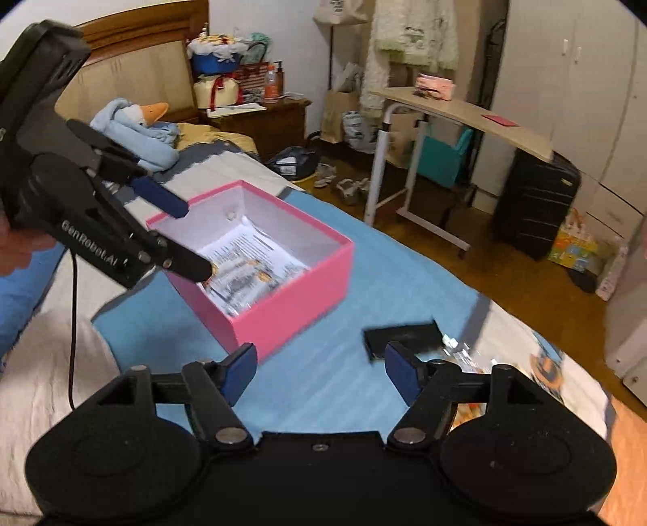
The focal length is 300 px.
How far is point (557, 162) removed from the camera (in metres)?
0.98

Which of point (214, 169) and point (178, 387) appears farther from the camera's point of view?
point (214, 169)

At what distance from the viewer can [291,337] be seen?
43.4cm

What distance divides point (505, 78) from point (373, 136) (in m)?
0.83

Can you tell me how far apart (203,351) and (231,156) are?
27.28 inches

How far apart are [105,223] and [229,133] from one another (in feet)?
3.59

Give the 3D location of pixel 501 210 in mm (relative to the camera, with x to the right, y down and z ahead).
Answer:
(934, -361, 1322)

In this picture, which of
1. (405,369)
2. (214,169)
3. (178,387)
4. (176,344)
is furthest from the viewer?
(214,169)

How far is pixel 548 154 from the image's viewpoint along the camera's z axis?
60.3cm

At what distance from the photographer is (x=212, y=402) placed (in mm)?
70

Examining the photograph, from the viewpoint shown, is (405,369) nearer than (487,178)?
Yes

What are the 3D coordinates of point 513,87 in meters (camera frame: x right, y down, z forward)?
(0.959, -0.959, 1.029)

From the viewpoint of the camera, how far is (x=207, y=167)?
2.709 ft

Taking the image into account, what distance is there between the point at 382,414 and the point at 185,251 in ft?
1.04

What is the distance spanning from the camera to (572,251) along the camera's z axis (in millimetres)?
1206

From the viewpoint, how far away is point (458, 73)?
4.081ft

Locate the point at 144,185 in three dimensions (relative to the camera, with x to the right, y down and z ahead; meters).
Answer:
(-0.138, -0.074, 0.199)

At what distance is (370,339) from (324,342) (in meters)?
0.07

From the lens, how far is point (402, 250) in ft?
1.96

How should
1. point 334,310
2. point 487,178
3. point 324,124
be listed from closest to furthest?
1. point 334,310
2. point 487,178
3. point 324,124

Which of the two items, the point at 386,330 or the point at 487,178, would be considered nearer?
the point at 386,330

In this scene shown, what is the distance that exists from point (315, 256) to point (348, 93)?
4.737 feet

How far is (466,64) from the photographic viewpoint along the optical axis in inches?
46.59
